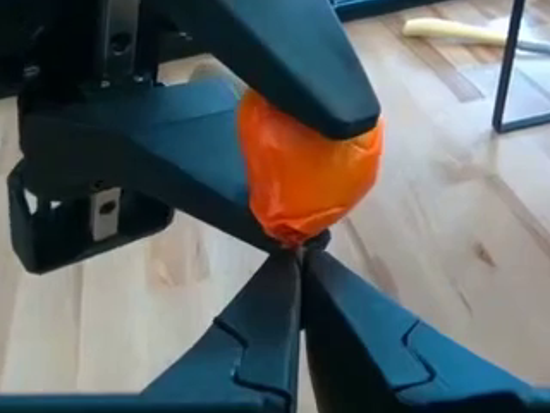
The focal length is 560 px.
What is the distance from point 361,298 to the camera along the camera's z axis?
0.085 m

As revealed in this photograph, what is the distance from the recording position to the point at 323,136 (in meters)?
0.095

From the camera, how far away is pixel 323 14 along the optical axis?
0.103m

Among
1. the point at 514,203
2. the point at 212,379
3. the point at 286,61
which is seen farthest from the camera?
the point at 514,203

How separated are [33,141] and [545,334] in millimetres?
284

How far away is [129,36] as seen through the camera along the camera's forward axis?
14.5 centimetres

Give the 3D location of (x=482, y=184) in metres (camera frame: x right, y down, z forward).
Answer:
(0.148, -0.016, 0.408)

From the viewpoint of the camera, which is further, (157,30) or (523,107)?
(523,107)

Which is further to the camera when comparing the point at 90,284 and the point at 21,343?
the point at 90,284

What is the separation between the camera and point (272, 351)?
0.068m

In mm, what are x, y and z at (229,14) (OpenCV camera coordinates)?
(-8, -33, 95)

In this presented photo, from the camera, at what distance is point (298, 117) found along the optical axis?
9.5 cm

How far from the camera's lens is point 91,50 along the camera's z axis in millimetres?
143

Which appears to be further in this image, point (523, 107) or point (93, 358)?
point (523, 107)

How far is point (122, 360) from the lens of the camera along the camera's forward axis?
331 mm

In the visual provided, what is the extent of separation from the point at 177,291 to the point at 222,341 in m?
0.303

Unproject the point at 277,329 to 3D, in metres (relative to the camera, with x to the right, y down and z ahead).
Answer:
(0.000, 0.016, 0.074)

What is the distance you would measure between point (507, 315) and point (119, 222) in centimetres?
24.3

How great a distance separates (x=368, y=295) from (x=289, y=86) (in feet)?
0.119

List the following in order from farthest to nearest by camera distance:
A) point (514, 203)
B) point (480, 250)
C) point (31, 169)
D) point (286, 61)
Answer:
point (514, 203)
point (480, 250)
point (31, 169)
point (286, 61)

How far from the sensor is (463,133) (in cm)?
45.5

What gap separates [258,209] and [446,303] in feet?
0.847

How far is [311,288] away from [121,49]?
8.9cm
